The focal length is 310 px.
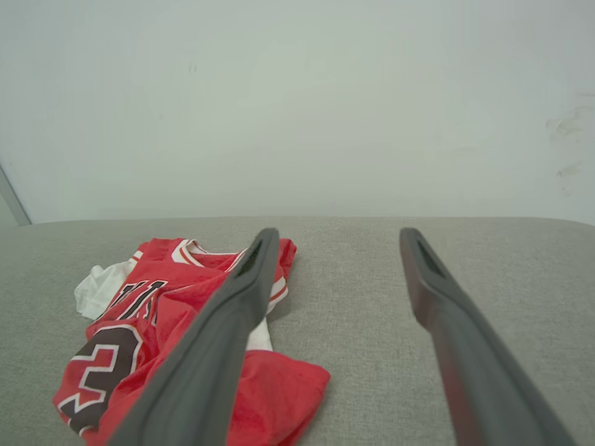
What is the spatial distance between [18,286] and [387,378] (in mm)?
452

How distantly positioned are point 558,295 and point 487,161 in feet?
1.236

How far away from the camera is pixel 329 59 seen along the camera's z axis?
563mm

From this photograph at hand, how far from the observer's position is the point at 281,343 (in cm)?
26.1

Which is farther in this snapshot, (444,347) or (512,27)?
(512,27)

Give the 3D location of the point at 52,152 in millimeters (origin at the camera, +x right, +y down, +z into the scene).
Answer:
(-626, -181, 826)

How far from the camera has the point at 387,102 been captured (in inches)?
22.34

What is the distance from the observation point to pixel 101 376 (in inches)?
8.16

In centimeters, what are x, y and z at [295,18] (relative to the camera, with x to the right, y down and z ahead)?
(-0.4, -37.7, 54.8)

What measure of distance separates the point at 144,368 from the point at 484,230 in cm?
42.1

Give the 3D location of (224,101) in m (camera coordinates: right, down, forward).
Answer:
(-0.154, -0.256, 0.652)

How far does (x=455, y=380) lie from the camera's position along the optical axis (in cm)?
6.0

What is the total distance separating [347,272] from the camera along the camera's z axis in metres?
0.336

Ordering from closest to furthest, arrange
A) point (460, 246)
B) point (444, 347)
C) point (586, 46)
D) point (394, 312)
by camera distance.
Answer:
point (444, 347)
point (394, 312)
point (460, 246)
point (586, 46)

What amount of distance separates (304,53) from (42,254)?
54.5 cm

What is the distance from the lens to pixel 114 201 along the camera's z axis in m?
0.847

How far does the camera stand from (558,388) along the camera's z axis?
0.632 feet

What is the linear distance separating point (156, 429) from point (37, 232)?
2.268 ft

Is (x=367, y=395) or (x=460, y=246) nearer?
(x=367, y=395)

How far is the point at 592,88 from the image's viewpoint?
0.464 metres

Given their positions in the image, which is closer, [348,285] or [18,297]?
[348,285]

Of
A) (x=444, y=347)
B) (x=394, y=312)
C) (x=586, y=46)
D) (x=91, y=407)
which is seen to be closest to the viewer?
(x=444, y=347)

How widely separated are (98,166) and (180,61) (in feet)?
1.199
